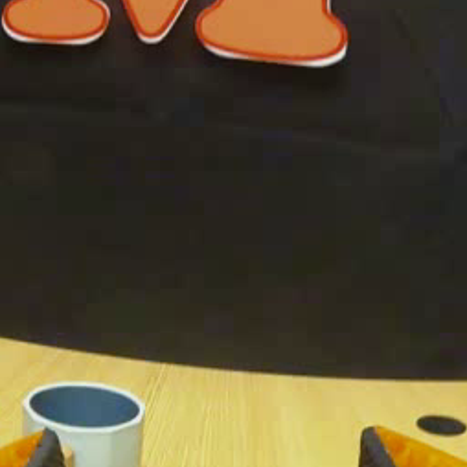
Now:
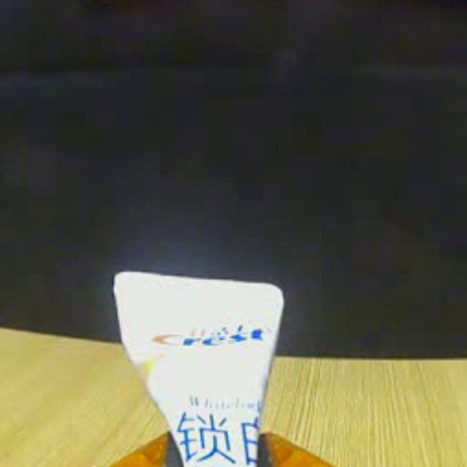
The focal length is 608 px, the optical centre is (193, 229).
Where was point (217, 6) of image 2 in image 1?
[114, 62]
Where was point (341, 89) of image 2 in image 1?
[198, 139]
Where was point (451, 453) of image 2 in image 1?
[256, 439]
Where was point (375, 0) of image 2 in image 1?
[239, 71]
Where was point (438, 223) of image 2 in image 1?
[267, 256]
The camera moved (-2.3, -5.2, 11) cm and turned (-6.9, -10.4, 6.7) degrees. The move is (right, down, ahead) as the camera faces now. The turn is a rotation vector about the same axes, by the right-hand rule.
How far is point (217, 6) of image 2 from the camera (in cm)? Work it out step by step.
Match in image 1: (114, 62)
Lens distortion: too large to triangulate
Estimated depth ≈ 48.4 cm
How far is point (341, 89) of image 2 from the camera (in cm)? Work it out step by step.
Match in image 1: (198, 139)
Lens distortion: too large to triangulate
Estimated depth ≈ 48.2 cm
